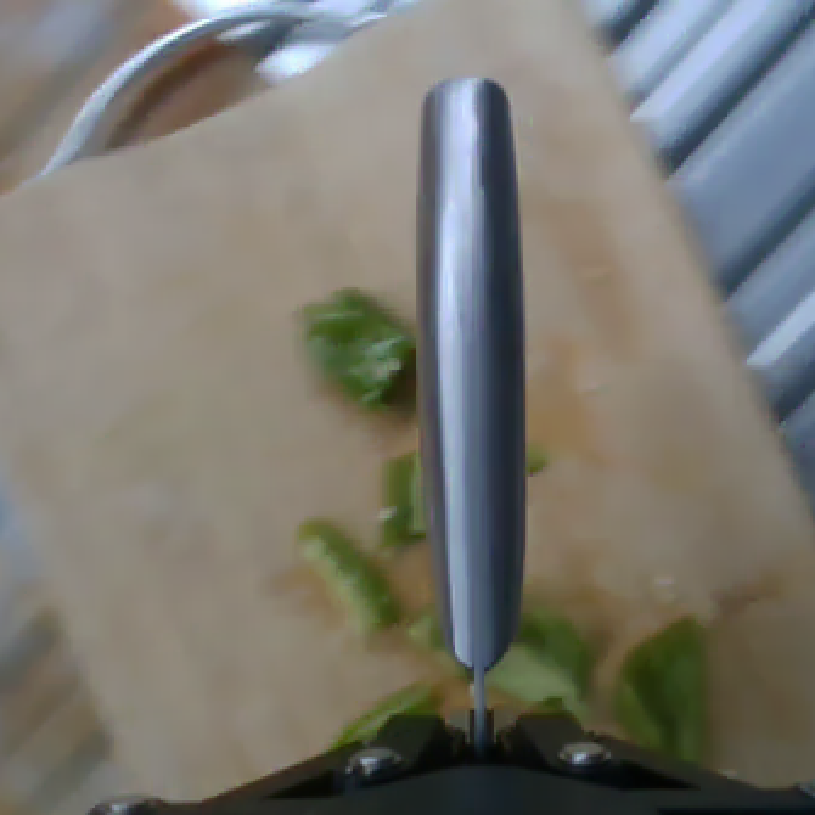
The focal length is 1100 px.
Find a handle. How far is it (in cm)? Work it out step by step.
Location: (470, 217)
Edges: (471, 81), (471, 667)
Apparent size = 667 - 81 = 586 px
Actual size: about 8.4 cm
Depth = focal length * actual size / apparent size = 1100 * 8.4 / 586 = 15.8 cm
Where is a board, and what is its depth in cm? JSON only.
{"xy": [113, 290], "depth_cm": 34.6}
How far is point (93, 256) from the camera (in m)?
0.346
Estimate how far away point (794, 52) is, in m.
0.347
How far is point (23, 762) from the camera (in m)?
0.378
